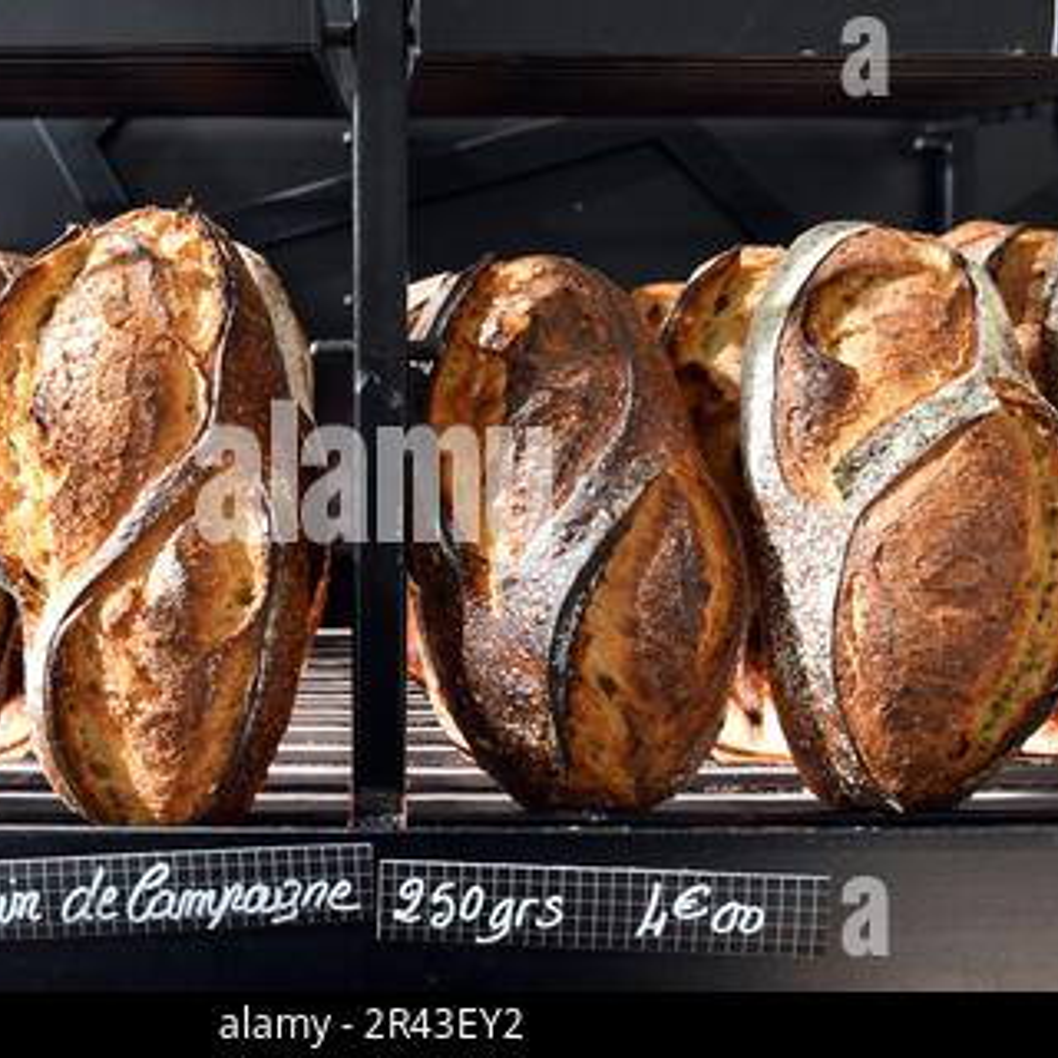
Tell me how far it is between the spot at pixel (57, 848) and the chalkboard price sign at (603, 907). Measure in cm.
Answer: 21.2cm.
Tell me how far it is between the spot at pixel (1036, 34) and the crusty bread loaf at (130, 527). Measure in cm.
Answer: 40.8cm.
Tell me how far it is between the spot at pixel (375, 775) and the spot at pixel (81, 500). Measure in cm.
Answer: 16.2cm.
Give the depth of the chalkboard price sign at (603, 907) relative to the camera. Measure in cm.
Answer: 90.9cm.
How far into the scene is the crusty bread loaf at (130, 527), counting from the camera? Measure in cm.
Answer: 92.1cm.
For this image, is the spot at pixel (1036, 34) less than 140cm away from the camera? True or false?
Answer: True.
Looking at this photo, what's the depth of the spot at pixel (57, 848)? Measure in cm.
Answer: 91.2cm.
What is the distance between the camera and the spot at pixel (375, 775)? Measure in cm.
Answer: 95.0cm.
